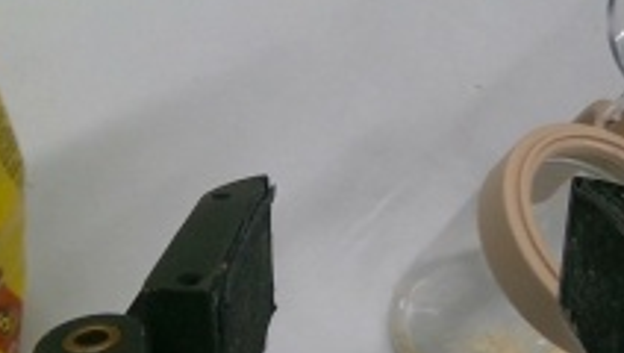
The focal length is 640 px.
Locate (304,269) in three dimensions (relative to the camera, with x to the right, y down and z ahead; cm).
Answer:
(-0.3, 3.8, 25.8)

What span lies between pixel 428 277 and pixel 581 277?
0.18m

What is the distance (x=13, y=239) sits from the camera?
0.19 m

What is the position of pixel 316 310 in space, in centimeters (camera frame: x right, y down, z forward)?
(0.2, 5.3, 24.9)

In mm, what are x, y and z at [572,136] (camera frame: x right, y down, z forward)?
(86, -13, 206)

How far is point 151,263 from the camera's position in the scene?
0.795 ft

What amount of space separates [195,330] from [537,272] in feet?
0.41

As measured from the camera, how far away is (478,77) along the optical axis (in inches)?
13.91

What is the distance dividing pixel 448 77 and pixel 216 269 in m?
0.29

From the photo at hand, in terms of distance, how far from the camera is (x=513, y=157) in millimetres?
195

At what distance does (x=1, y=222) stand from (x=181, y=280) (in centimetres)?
12.2

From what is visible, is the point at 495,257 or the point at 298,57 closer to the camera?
the point at 495,257

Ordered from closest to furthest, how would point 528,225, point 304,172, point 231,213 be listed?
point 231,213 → point 528,225 → point 304,172

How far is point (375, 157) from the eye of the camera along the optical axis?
0.30m

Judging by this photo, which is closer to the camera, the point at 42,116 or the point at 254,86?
the point at 42,116

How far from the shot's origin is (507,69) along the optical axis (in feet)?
1.20

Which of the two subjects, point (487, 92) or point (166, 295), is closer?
point (166, 295)

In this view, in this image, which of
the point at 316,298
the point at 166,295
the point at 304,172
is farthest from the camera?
the point at 304,172

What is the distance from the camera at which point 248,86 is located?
30.4 centimetres

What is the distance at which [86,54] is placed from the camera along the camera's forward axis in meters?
0.29

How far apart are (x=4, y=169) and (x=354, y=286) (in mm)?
138

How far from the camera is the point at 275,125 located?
0.30 m

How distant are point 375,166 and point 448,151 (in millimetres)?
43
